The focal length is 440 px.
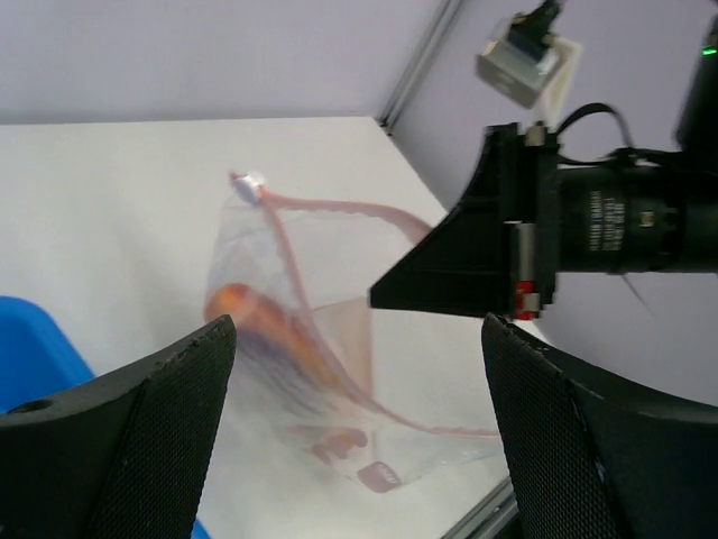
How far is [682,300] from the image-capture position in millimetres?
652

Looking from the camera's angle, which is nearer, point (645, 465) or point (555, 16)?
point (645, 465)

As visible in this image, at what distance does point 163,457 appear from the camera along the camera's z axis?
96 mm

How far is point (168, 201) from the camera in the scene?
607mm

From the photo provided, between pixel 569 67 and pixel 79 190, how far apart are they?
1.886 feet

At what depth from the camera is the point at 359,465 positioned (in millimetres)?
496

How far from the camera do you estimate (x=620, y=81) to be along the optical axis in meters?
0.648

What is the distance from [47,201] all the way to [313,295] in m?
0.348

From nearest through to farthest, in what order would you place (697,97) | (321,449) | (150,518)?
(150,518)
(697,97)
(321,449)

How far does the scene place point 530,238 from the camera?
0.211 meters

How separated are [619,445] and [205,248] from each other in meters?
0.577

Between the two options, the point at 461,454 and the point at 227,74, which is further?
the point at 227,74

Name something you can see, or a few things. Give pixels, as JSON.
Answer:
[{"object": "bag", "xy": [325, 371]}]

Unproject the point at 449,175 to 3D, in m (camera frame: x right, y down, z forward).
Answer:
(0.196, -0.201, 0.933)

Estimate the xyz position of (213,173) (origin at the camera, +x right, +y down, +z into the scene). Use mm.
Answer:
(-223, -149, 675)

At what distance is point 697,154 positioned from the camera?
0.197 m

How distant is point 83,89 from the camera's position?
0.598 metres

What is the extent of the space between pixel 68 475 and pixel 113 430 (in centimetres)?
1.2
